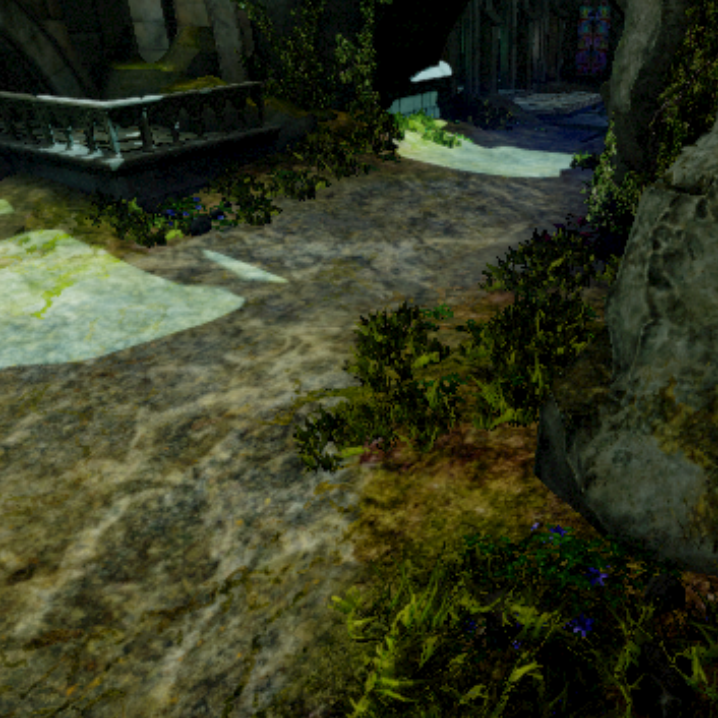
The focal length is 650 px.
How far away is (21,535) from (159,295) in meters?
4.66

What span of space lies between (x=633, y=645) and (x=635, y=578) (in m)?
0.64

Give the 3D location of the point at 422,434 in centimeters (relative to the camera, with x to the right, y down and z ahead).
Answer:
(58, 66, 570)

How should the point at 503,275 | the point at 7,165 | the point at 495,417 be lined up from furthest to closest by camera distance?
the point at 7,165, the point at 503,275, the point at 495,417

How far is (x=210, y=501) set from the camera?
6.06 meters

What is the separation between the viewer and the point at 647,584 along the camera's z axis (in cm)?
364

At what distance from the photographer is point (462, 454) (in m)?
5.49

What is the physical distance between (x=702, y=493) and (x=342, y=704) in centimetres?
243

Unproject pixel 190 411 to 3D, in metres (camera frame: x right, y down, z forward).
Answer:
(-1.72, 0.55, 7.17)

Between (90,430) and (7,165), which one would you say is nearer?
(90,430)

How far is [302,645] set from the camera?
4513 millimetres

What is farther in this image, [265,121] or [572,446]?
[265,121]

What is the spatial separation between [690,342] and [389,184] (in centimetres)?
1048

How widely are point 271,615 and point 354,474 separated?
4.54 ft

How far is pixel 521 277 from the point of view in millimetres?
9237

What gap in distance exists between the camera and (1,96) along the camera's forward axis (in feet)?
45.1

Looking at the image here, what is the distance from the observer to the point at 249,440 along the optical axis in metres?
6.62

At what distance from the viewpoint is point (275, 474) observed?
20.2ft

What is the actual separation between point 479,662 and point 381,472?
7.39 ft

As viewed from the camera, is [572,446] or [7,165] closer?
[572,446]

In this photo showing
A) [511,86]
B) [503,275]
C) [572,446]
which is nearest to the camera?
[572,446]

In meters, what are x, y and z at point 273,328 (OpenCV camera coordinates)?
(-1.06, -0.41, 8.79)

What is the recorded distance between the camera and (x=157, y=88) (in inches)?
589
